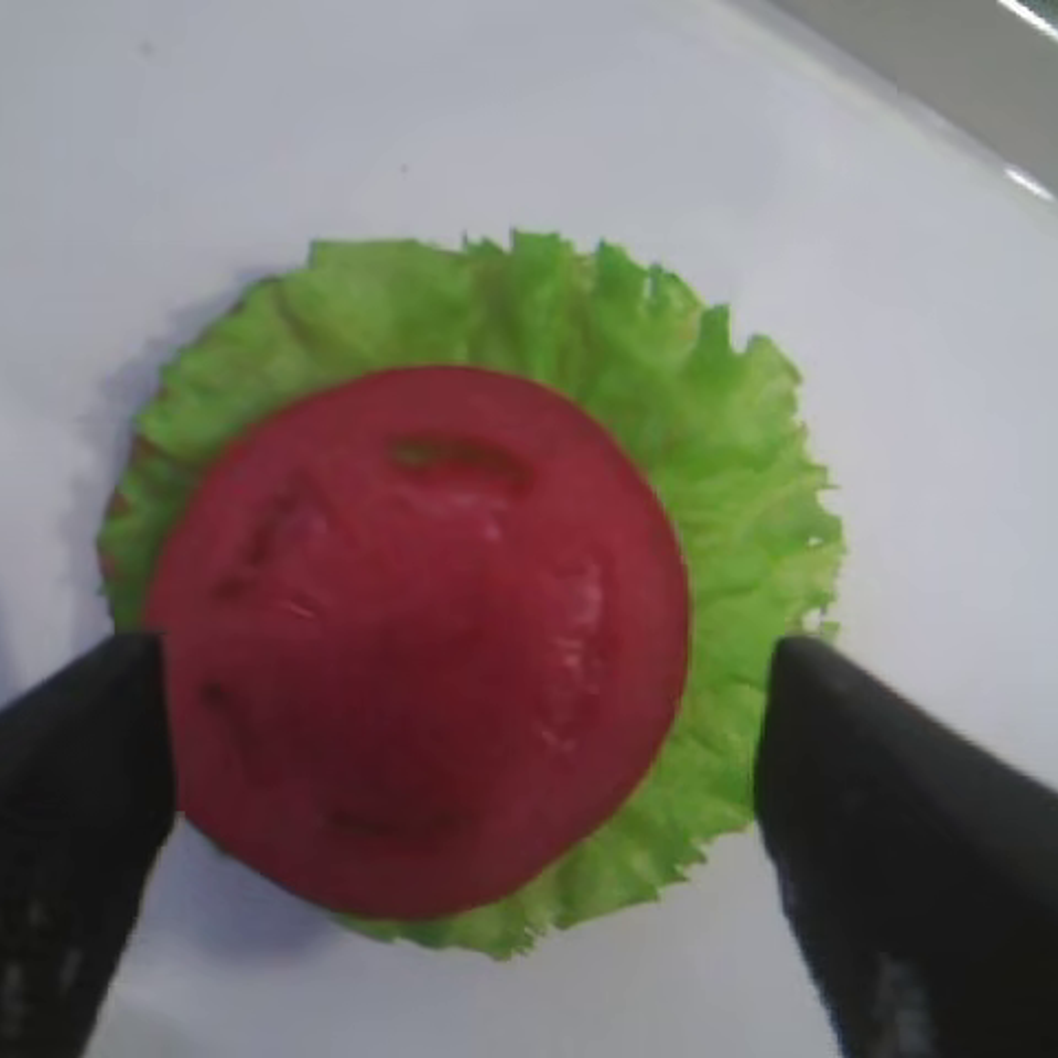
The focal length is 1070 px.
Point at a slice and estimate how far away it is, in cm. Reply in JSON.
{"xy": [415, 605], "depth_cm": 15.0}
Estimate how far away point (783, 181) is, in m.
0.199
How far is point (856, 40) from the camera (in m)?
0.198
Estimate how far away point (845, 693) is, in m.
0.103
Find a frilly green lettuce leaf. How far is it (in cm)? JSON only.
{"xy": [607, 329], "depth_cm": 16.6}
